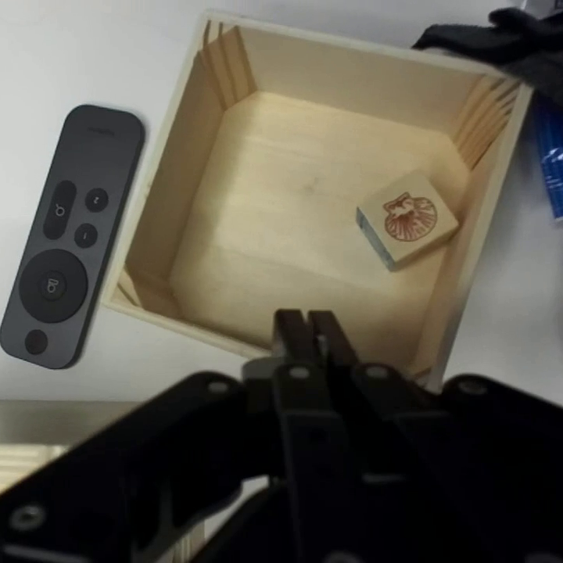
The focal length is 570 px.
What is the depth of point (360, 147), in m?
0.275
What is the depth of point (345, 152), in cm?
27.6
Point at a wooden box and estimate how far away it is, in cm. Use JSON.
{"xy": [313, 114], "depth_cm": 28.3}
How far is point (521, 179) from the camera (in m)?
0.257
